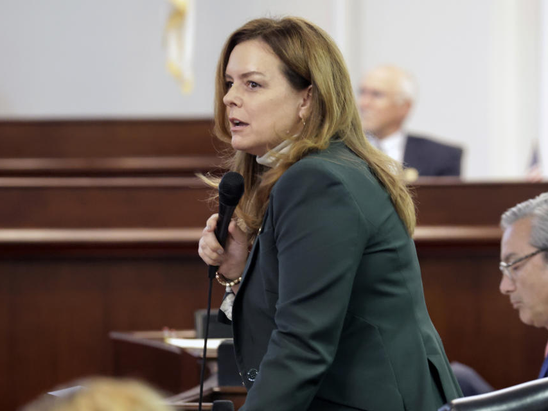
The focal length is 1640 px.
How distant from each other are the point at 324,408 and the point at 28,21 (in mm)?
13512

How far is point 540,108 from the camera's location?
15254 mm

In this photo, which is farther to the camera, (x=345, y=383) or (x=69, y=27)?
(x=69, y=27)

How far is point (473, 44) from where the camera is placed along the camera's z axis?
15324 mm

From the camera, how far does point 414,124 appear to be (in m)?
15.5

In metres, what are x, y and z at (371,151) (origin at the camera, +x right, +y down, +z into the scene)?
(0.21, -0.12, 3.53)

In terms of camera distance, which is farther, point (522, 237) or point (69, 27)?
point (69, 27)

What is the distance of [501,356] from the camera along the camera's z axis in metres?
7.10

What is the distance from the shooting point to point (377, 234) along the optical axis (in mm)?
3174

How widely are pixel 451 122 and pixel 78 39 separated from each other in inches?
149

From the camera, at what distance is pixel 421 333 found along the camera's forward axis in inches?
129

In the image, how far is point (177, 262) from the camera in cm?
725

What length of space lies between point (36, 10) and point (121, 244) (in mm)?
9499

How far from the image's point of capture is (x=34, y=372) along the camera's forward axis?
7.10m

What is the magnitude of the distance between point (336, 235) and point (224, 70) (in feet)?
3.21

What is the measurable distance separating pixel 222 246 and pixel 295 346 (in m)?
0.84

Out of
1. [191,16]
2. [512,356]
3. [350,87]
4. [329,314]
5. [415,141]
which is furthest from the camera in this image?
[191,16]

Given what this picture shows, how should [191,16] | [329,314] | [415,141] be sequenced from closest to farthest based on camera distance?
1. [329,314]
2. [415,141]
3. [191,16]

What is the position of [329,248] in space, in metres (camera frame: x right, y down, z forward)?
(0.10, 0.08, 3.01)

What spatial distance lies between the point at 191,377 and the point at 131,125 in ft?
13.6

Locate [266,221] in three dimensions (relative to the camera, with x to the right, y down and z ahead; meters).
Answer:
(-0.02, 0.03, 3.26)

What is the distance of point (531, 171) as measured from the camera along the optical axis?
9.63 m

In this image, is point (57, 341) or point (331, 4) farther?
point (331, 4)
